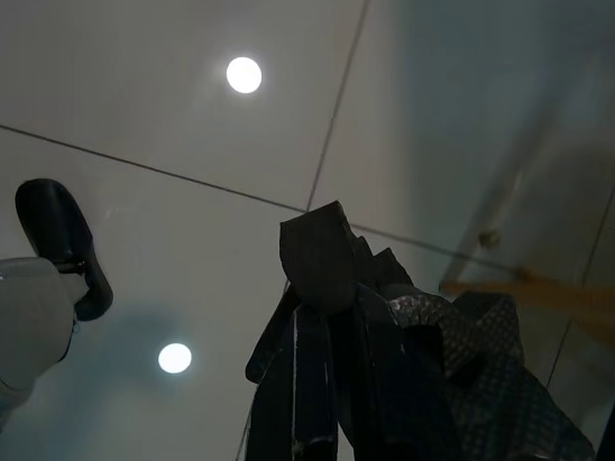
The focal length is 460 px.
Which one is closer to the lens, the spot at pixel x=233, y=126 or the spot at pixel x=268, y=386, in this image? Return JSON. -> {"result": "spot at pixel x=268, y=386"}
The spot at pixel x=450, y=347 closer than the spot at pixel x=341, y=158? Return JSON. -> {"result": true}
Distance from camera to the spot at pixel x=345, y=113 minus distance to the spot at pixel x=303, y=407: what is it in centimetres? Return JSON. -> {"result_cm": 60.0}
depth of the spot at pixel x=551, y=438
(Unit: centimetres) Return JSON. -> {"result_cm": 10.2}
